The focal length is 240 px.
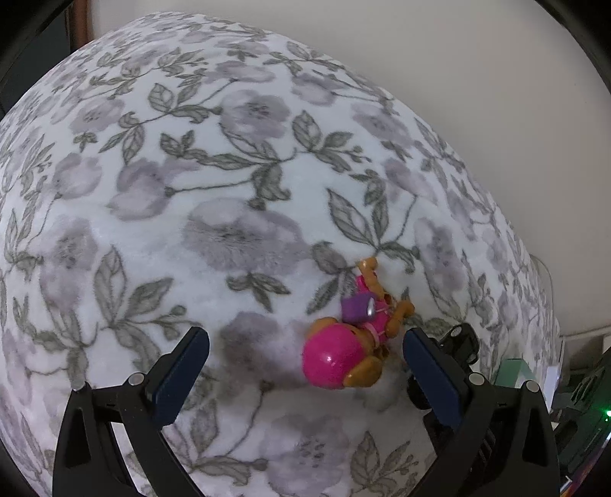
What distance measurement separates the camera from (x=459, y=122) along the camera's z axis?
24.3 centimetres

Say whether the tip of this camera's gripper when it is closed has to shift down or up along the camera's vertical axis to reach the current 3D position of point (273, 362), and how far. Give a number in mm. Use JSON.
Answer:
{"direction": "down", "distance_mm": 23}

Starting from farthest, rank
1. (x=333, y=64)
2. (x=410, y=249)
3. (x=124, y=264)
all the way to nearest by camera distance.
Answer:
(x=333, y=64), (x=410, y=249), (x=124, y=264)

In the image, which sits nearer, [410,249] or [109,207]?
[109,207]

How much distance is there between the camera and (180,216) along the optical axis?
132 mm

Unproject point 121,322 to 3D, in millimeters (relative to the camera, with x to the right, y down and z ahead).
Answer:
(-108, 35, 104)

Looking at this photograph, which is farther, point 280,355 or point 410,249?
point 410,249

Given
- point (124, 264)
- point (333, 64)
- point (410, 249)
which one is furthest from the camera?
point (333, 64)

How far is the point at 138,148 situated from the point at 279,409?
0.21 m

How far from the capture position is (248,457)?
105mm

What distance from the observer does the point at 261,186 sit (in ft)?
0.50

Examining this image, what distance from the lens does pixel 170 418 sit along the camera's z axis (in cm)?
6.2

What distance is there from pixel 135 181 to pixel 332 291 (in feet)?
0.52

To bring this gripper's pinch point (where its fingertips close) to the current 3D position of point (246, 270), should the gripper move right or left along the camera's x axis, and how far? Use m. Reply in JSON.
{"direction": "left", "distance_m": 0.034}

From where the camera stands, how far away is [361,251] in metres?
0.16

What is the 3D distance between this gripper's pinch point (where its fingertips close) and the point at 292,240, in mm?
54

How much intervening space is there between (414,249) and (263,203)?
125 mm

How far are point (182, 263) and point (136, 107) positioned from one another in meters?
0.17

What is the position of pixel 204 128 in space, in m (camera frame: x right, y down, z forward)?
(-0.080, -0.107, 0.153)

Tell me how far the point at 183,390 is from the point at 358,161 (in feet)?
0.67

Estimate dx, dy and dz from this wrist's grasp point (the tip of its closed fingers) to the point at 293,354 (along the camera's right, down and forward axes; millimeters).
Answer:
(-6, 20, 2)

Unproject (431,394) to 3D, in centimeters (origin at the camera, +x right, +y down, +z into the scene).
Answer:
(5.2, 5.4, 7.5)

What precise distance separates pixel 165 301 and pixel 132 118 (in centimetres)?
16.7

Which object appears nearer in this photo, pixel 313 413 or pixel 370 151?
pixel 313 413

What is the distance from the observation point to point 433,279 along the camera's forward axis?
0.587 feet

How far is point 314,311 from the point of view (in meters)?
0.14

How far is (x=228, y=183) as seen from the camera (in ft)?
0.48
